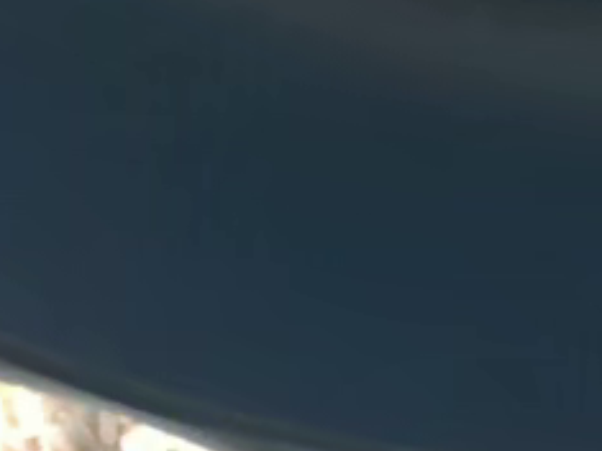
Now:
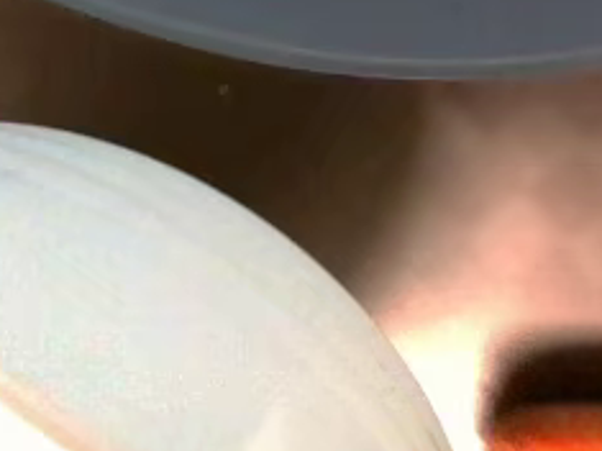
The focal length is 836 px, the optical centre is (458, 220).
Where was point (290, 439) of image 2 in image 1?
out of view
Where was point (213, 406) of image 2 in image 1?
out of view
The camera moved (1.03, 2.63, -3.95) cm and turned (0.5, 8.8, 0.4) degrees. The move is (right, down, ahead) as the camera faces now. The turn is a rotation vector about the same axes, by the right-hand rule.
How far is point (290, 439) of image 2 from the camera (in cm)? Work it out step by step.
Same point in image 1: out of view, so can't triangulate
Depth ≈ 6.7 cm
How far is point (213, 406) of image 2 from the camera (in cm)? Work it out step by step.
Same point in image 1: out of view, so can't triangulate
Depth ≈ 6.3 cm
